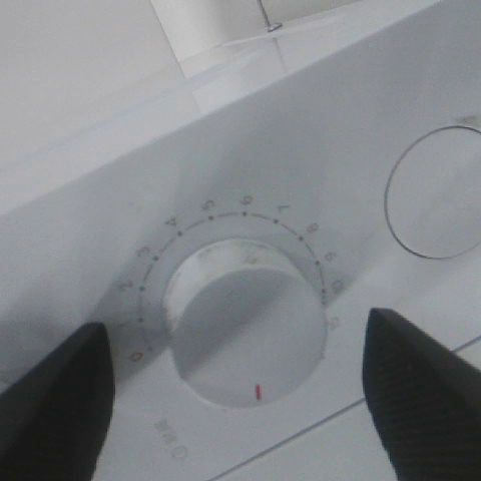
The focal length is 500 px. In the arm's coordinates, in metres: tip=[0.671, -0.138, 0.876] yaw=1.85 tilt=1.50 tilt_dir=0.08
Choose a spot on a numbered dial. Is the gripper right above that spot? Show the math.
Numbered dial: pixel (245, 321)
Going straight down, the gripper lands at: (280, 334)
Offset right in the image ~ -0.008 m
Offset up in the image ~ 0.006 m
Image right, in the arm's axes = (cos(yaw), sin(yaw)) = (cos(1.85), sin(1.85)) = (-0.276, 0.961)
Image up, in the arm's axes = (-sin(yaw), cos(yaw)) = (-0.961, -0.276)
Move = offset right * image right + offset up * image up = -0.008 * (-0.276, 0.961) + 0.006 * (-0.961, -0.276) = (-0.004, -0.009) m
New position = tip + move = (0.671, -0.138) + (-0.004, -0.009) = (0.667, -0.147) m
Length of the move = sqrt((-0.004)**2 + (-0.009)**2) = 0.010 m
Lined up (within 0.02 m)? 0.010 < 0.02, so yes
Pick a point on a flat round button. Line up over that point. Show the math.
Flat round button: pixel (447, 191)
Going straight down, the gripper lands at: (280, 334)
Offset right in the image ~ -0.016 m (measured parallel to the ground, though from here the point appears right of the landing spot)
Offset up in the image ~ -0.015 m (measured parallel to the ground, though from here the point appears above the landing spot)
Image right, in the arm's axes = (cos(yaw), sin(yaw)) = (cos(1.85), sin(1.85)) = (-0.276, 0.961)
Image up, in the arm's axes = (-sin(yaw), cos(yaw)) = (-0.961, -0.276)
Move = offset right * image right + offset up * image up = -0.016 * (-0.276, 0.961) + (-0.015) * (-0.961, -0.276) = (0.019, -0.011) m
New position = tip + move = (0.671, -0.138) + (0.019, -0.011) = (0.690, -0.149) m
Length of the move = sqrt(0.019**2 + (-0.011)**2) = 0.022 m
Lined up already (within 0.02 m)? 0.022 >= 0.02, so no
